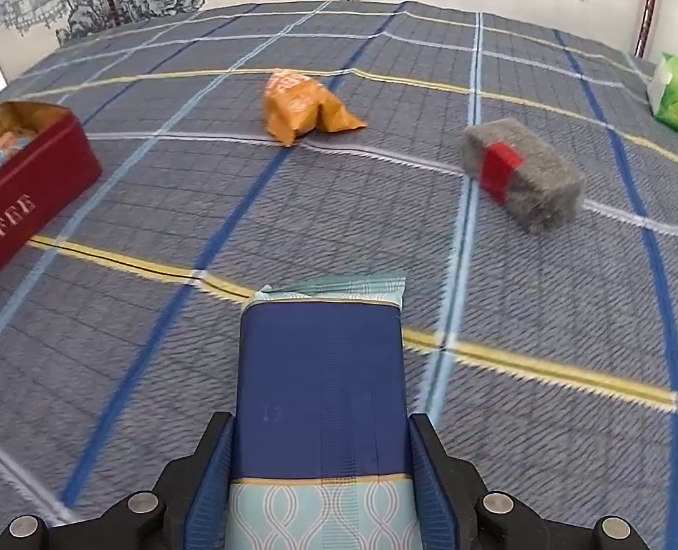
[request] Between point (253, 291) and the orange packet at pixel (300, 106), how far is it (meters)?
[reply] 0.110
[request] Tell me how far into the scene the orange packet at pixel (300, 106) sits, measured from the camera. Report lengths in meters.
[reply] 0.214
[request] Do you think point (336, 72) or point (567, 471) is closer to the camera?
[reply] point (567, 471)
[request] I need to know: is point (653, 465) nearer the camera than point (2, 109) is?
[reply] Yes
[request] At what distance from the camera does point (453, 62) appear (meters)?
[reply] 0.325
